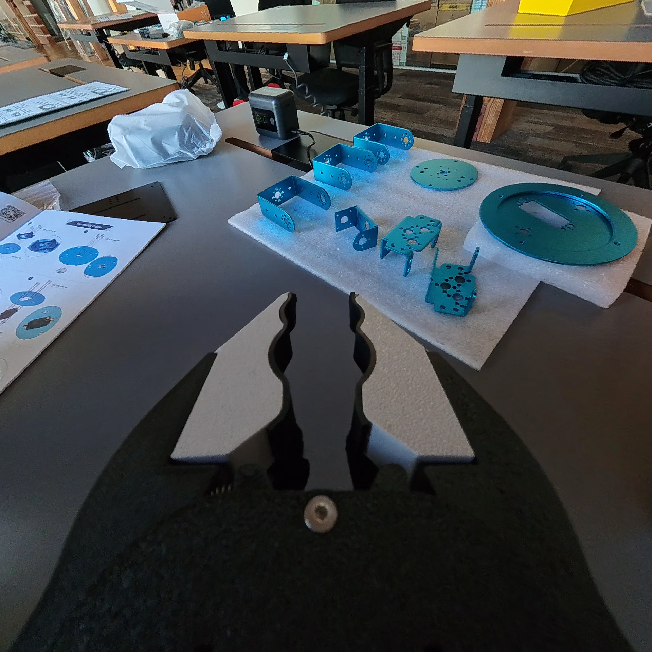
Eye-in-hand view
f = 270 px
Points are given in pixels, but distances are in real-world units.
A straight line from the point at <43, 110> to the point at <507, 125> would be 272 cm long.
Out of the point at <246, 153> and the point at <24, 519>, the one further from the camera is the point at <246, 153>.
Comparing the point at <469, 127> and the point at <317, 393>, the more distant object is the point at <469, 127>.
The distance between the lens and the point at <399, 24> is 131 cm.
Relative to the camera, the point at <507, 125> sits at a depth of 210 cm.
As the crow flies, the point at <469, 127> to the point at <246, 153> is 120 cm.
